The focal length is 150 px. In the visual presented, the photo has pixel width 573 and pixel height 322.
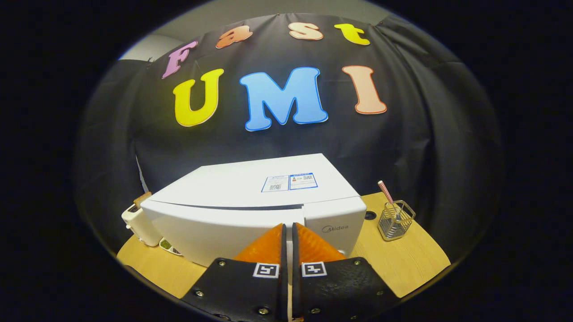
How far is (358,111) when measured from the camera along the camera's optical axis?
537mm

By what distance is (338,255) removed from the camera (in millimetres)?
76

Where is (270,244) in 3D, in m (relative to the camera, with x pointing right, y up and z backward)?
(-0.013, -0.075, -0.097)

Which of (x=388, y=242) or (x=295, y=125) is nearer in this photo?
(x=388, y=242)

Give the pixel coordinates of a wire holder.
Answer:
(396,220)

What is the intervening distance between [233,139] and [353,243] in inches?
23.05

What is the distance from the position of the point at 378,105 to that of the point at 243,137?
2.030 ft

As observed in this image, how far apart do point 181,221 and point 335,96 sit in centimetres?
65.6

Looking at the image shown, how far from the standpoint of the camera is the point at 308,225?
143 mm

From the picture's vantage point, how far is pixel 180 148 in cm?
60.2

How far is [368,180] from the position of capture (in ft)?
1.96

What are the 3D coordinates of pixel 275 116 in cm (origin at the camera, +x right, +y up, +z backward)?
(-4.5, 20.5, -56.0)

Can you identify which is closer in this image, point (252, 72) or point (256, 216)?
point (256, 216)

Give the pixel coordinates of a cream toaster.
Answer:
(138,221)

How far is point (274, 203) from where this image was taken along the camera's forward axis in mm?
171

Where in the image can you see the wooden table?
(402,264)

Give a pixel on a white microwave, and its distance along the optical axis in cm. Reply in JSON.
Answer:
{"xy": [250, 210], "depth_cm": 16.1}

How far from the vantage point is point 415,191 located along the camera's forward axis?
0.52 metres

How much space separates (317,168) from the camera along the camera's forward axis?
0.933 ft

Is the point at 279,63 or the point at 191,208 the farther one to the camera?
the point at 279,63

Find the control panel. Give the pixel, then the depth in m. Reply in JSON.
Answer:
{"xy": [335, 224], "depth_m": 0.144}

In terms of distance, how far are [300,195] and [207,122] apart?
598 mm
